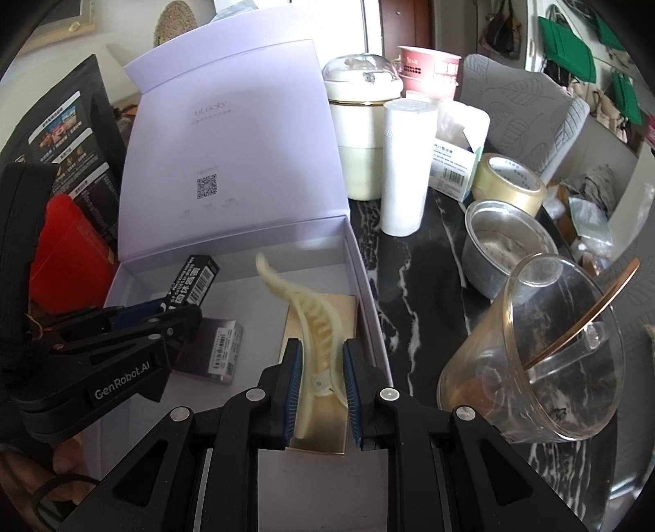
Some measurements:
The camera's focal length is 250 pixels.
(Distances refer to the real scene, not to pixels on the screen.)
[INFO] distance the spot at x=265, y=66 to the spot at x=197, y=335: 26.7 centimeters
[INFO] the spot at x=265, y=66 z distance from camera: 18.6 centimeters
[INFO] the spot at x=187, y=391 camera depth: 16.9 centimeters
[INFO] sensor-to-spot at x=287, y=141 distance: 18.3 centimeters
